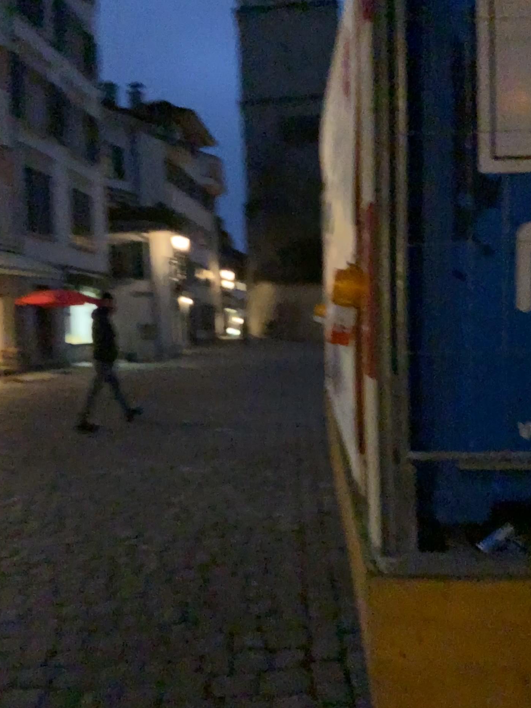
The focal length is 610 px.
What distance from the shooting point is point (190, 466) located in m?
4.99

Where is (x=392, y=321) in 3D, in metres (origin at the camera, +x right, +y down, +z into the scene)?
(0.37, -0.10, 1.75)

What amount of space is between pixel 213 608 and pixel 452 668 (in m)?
1.21

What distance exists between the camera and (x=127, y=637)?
8.09ft

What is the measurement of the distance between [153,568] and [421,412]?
186 cm

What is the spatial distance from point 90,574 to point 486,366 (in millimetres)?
2262

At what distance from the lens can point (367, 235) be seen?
5.66 feet

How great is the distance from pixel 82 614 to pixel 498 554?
1.82 meters

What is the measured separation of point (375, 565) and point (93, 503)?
2.90 meters

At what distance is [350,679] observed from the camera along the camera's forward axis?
2.05 m

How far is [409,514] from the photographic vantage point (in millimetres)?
1759

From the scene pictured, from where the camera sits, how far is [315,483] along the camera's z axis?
421 cm

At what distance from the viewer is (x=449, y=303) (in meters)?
1.76

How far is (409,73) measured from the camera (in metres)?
1.76

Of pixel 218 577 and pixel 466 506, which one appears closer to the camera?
pixel 466 506

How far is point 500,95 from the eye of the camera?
1723mm

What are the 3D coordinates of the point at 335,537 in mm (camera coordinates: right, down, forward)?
(369, 963, 3210)

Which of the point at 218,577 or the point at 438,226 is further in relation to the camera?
the point at 218,577

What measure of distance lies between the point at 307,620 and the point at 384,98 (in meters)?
1.94

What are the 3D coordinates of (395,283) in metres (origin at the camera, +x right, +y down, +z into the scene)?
(0.37, -0.20, 1.74)

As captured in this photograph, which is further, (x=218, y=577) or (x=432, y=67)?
(x=218, y=577)
